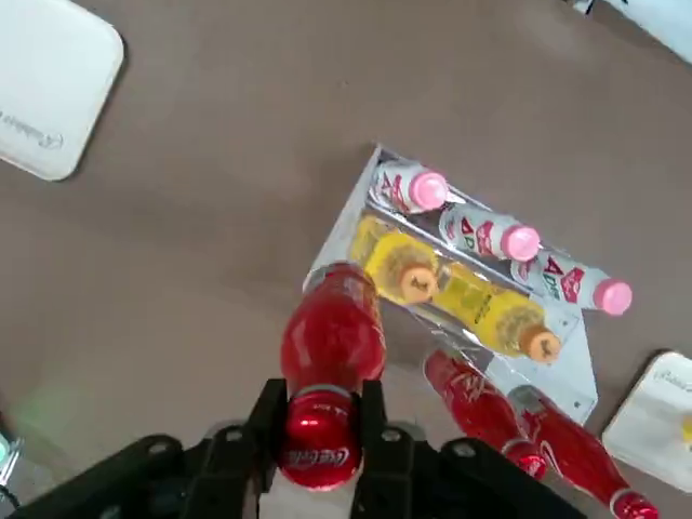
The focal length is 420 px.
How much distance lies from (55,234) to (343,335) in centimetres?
58.0

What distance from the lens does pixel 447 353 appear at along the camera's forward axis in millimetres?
460

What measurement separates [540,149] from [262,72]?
0.426 m

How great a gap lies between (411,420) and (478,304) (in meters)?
0.352

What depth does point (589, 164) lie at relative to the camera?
0.653 meters

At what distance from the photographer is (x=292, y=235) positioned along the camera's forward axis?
24.47 inches

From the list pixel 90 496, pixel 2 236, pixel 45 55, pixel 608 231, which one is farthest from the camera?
pixel 608 231

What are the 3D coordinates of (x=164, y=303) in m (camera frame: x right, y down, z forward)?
(-0.271, 0.056, 0.620)

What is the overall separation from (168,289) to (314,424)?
551 millimetres

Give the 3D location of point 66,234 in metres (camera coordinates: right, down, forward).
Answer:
(-0.395, -0.044, 0.584)

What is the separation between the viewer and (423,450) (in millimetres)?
109

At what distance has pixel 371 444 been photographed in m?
0.106

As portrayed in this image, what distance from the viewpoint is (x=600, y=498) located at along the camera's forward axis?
37.8 cm

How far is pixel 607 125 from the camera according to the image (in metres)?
0.644

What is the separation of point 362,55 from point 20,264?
1.849 feet

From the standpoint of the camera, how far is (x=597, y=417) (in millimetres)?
752

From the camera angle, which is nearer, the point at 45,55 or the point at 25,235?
the point at 45,55

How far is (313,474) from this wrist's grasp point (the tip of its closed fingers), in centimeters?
3.1

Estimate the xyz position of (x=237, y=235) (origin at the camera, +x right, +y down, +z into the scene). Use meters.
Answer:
(-0.161, -0.044, 0.612)

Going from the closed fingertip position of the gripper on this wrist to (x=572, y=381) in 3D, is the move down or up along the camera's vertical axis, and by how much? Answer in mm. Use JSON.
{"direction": "down", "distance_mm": 102}

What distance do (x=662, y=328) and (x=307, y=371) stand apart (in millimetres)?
805

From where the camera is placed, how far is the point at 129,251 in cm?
59.9

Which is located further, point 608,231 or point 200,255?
point 608,231

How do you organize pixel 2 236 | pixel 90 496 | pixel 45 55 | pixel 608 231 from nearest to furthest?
pixel 90 496 < pixel 45 55 < pixel 2 236 < pixel 608 231

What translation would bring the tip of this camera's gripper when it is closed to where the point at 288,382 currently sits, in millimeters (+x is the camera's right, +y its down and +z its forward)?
(-15, -4, 10)

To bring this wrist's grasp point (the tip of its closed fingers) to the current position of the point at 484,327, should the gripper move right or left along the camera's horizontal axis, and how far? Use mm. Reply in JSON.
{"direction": "right", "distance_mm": 141}

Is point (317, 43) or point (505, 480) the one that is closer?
point (505, 480)
